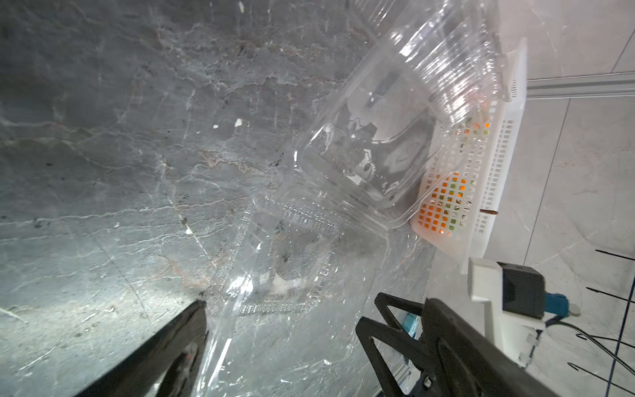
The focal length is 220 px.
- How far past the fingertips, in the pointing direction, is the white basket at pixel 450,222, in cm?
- About 24.0 centimetres, forward only.
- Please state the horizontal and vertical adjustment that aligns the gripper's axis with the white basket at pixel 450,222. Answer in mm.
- The in-plane displacement from the gripper axis to the white basket at pixel 450,222 amounts to 220 millimetres right and 121 millimetres down.
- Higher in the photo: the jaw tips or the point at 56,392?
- In the photo, the jaw tips appear higher than the point at 56,392.
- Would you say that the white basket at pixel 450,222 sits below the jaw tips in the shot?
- No.
